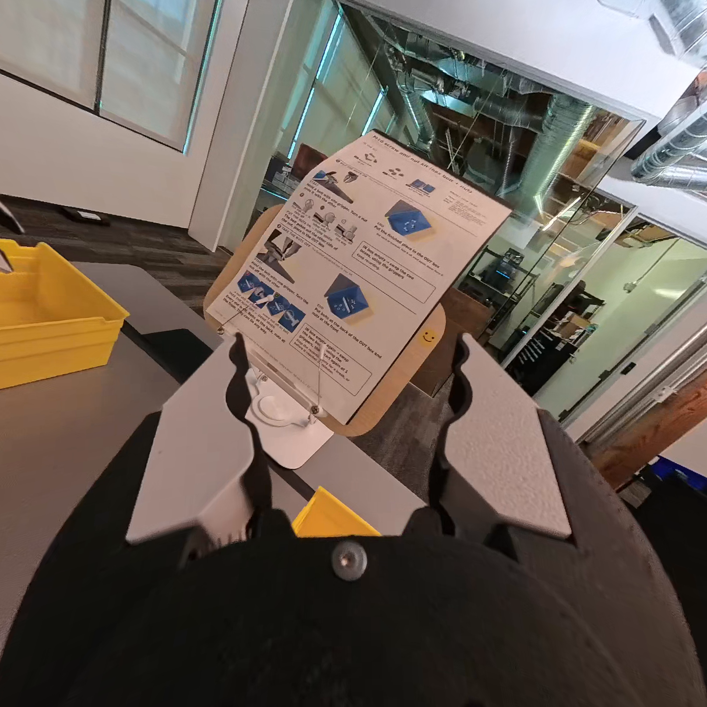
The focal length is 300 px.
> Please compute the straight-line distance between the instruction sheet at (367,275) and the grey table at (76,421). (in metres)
About 0.43 m.
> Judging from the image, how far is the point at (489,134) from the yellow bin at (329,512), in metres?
About 6.47 m.
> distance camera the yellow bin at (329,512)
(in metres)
About 0.35 m.
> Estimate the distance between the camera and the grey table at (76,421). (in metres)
About 0.38 m.
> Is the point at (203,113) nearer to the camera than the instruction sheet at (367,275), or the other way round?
The instruction sheet at (367,275).
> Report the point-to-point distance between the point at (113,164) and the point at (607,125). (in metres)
About 4.41 m.
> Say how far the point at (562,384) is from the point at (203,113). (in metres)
About 5.13 m.
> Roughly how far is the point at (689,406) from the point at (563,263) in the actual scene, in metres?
About 2.72 m.
